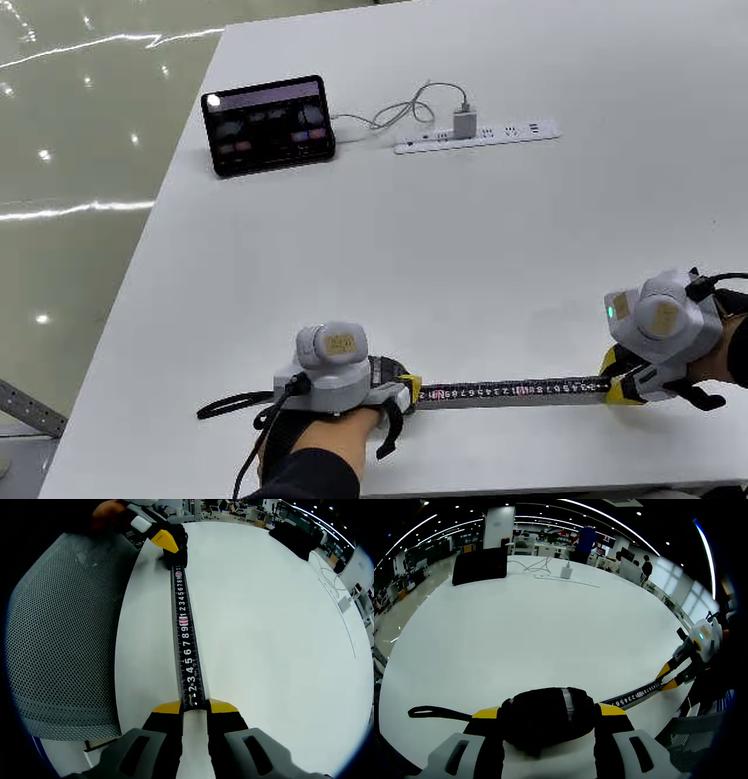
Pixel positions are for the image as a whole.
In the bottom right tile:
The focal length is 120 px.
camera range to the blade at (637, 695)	173 mm.
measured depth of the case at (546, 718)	75 mm.
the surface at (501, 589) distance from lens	320 mm.
